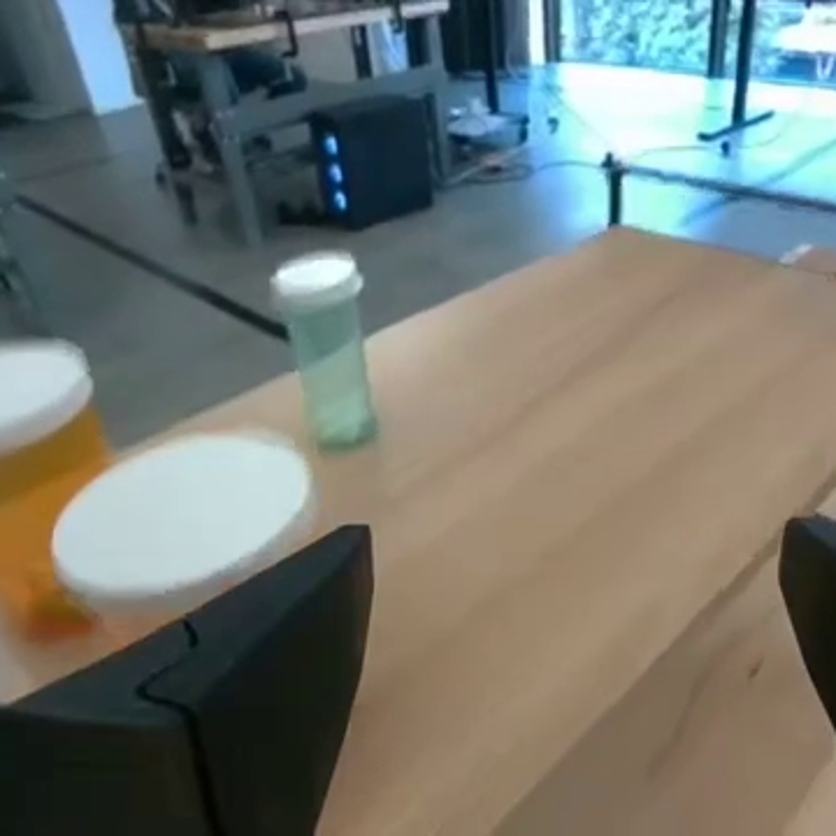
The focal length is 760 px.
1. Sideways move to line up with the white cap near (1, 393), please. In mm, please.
left by 129 mm
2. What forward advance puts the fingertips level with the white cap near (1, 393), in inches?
2.8 in
